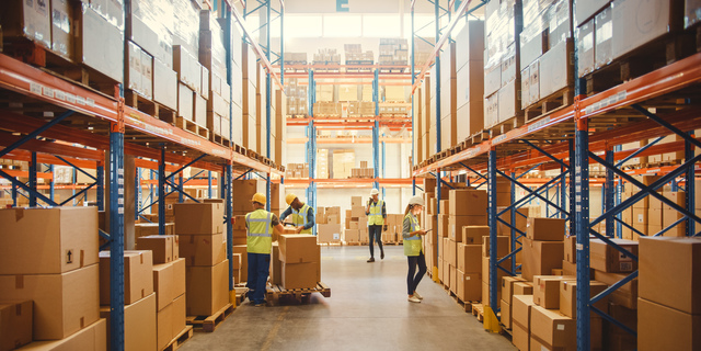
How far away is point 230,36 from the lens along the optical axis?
23.5 feet

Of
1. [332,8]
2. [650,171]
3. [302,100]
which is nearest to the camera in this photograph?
[650,171]

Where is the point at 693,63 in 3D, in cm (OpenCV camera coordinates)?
(197, -64, 245)

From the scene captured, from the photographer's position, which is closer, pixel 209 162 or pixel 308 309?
pixel 308 309

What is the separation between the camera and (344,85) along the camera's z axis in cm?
1762

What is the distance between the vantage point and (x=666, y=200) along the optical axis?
3.26m

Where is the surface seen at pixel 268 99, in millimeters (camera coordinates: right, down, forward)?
(-1977, -1844, 10320)

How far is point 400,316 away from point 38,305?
189 inches

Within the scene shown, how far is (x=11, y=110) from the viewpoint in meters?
3.70

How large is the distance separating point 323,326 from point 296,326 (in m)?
0.39

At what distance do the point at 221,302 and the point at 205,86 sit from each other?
3.19 meters

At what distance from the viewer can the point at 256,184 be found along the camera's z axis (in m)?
8.60

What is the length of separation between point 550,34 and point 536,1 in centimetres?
62

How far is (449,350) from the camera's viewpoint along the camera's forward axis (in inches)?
201

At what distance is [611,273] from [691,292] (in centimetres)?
126

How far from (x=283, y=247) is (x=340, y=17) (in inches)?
678

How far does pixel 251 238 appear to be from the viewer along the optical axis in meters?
7.00

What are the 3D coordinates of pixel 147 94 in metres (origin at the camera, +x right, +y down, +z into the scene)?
(-2.06, -0.82, 4.32)

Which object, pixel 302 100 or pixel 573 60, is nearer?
pixel 573 60

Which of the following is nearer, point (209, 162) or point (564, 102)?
point (564, 102)

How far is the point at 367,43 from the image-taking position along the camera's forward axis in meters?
21.5

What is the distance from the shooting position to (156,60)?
450cm

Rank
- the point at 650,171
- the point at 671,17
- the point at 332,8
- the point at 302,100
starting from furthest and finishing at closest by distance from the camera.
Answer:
the point at 332,8
the point at 302,100
the point at 650,171
the point at 671,17
